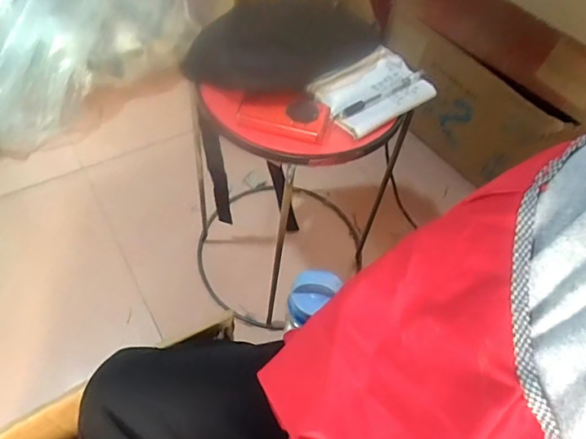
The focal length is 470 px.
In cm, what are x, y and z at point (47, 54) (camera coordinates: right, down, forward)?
(-58.1, -39.2, 111.4)

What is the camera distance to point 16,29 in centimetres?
106.6

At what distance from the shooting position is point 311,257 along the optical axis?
1.070m

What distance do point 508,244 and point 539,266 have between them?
2.0 centimetres

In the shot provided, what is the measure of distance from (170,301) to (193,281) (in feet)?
0.204

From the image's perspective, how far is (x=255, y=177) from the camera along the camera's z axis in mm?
1126

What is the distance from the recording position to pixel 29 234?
3.384ft

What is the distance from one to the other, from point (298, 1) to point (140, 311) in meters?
0.654

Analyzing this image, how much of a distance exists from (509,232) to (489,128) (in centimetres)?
94.3

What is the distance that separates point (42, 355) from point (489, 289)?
91.5 centimetres

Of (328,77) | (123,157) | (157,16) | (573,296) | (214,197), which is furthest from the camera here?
(157,16)

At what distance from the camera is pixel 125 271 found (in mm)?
1004

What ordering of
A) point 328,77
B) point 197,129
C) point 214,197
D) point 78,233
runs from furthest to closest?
1. point 78,233
2. point 214,197
3. point 197,129
4. point 328,77

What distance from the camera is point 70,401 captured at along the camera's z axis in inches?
22.73

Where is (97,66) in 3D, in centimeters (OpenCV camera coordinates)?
(-50.9, -39.9, 122.5)

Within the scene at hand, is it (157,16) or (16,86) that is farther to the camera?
(157,16)

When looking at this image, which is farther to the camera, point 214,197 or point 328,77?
point 214,197

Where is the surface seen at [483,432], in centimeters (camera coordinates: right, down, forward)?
(9.7, 10.9, 24.0)

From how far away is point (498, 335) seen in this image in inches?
9.71

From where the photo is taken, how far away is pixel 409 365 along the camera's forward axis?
0.303 metres

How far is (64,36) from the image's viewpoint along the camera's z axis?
3.699 ft

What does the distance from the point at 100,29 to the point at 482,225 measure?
1213 mm

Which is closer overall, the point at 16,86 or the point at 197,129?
the point at 197,129
